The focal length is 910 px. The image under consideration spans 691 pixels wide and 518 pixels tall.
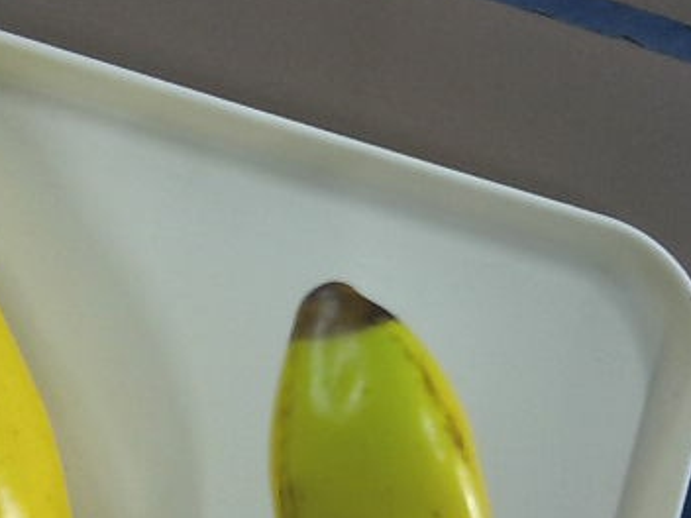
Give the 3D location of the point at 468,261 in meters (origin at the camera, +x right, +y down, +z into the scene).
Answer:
(0.031, 0.001, 0.229)

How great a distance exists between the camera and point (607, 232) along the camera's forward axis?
22.4 centimetres

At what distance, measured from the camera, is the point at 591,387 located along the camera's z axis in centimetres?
22.6

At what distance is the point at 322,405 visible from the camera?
0.466ft

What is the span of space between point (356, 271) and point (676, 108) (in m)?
0.094

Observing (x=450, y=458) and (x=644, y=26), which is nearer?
(x=450, y=458)

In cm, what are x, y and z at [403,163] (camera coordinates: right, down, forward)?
(1.4, -2.4, 22.7)

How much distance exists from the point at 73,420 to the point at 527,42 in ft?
0.492

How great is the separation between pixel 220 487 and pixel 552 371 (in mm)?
87

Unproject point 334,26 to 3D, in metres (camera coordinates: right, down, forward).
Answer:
(-0.003, -0.061, 0.238)

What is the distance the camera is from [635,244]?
0.223 m

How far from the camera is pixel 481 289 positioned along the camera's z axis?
0.229 metres

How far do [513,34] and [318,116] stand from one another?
2.18 inches

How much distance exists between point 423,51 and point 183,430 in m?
0.114

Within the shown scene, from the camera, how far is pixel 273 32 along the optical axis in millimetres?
238

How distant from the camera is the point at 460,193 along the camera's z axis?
0.228 meters

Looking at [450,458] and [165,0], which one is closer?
[450,458]

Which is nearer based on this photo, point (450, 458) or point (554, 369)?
point (450, 458)

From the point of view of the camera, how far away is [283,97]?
9.28 inches

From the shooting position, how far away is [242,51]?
23.7 centimetres
